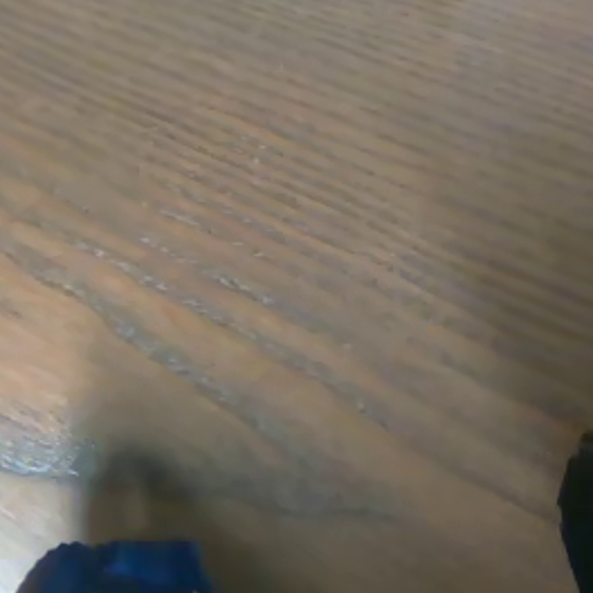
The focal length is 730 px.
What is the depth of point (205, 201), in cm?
17.4
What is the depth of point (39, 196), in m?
0.18
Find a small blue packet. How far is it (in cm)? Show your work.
Position in the image: (124, 585)
Endpoints: (23, 586), (210, 586)
Size in pixels = 210 − 23 = 187 px
Physical size ≈ 3.1 cm
Distance = focal length × physical size / size in pixels = 730 × 3.1 / 187 = 12.1 cm
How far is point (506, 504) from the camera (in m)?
0.14
